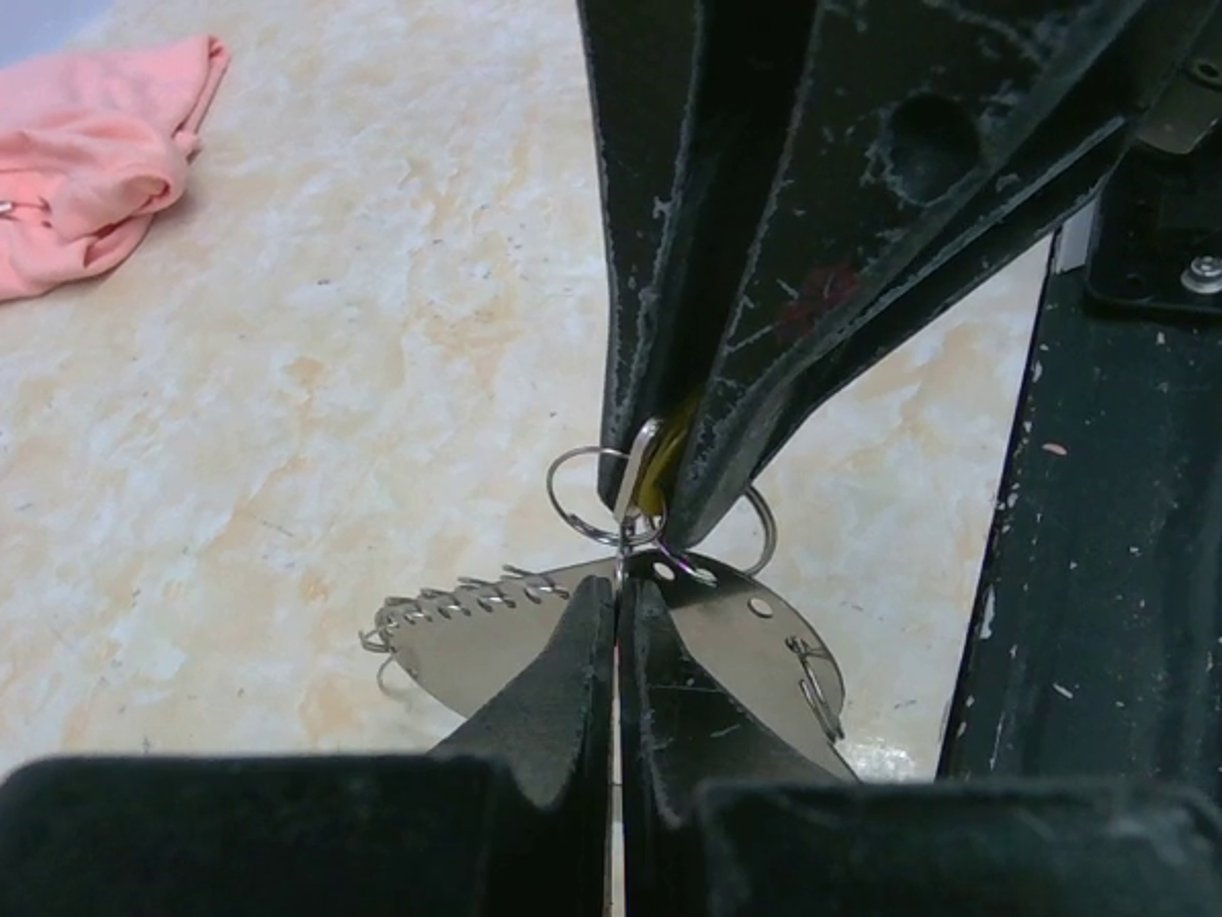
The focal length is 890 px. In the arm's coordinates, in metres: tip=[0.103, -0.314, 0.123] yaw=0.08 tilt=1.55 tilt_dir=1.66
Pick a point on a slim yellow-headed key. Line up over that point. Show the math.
Slim yellow-headed key: pixel (664, 455)
Where the gripper would land: (712, 821)
Gap right in the image ≈ 0.014 m (measured in the arm's xy plane; from this camera angle, the point appears left of the landing spot)
Gap up in the image ≈ -0.002 m
Image right, in the arm's axes = (cos(yaw), sin(yaw)) = (cos(0.08), sin(0.08)) = (0.997, 0.080)
Image up, in the arm's axes = (-sin(yaw), cos(yaw)) = (-0.080, 0.997)
Move = gap right * image right + gap up * image up = 0.014 * (0.997, 0.080) + (-0.002) * (-0.080, 0.997) = (0.014, -0.001) m
Goal = tip + move = (0.103, -0.314) + (0.014, -0.001) = (0.117, -0.315) m
Length of the move = sqrt(0.014^2 + (-0.001)^2) = 0.014 m
Lined up already (within 0.02 m)? 0.014 < 0.02, so yes
